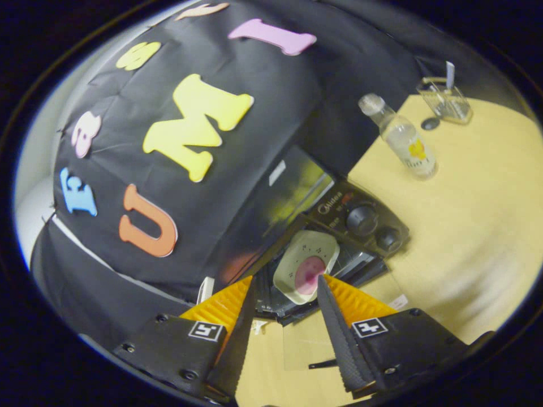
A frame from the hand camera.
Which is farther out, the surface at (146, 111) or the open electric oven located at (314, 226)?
The surface at (146, 111).

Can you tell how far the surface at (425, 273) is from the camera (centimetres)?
16.7 centimetres.

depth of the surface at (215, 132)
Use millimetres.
501 millimetres.

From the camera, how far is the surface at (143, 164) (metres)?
0.548 metres.

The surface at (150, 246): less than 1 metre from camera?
Yes.

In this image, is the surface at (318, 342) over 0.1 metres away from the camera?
Yes.

